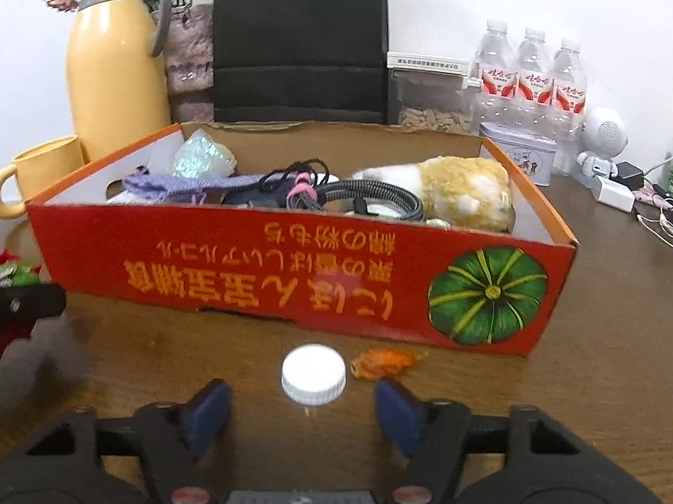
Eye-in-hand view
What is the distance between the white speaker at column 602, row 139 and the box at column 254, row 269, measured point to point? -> Roughly 574 millimeters.
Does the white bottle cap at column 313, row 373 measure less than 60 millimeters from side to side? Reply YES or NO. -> YES
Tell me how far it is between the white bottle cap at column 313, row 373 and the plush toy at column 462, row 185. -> roughly 156 millimeters
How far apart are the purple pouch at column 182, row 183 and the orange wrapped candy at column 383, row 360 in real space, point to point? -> Just about 180 millimeters.
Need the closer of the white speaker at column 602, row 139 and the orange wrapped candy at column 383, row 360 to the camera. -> the orange wrapped candy
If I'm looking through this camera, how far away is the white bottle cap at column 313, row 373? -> 169 millimeters, roughly.
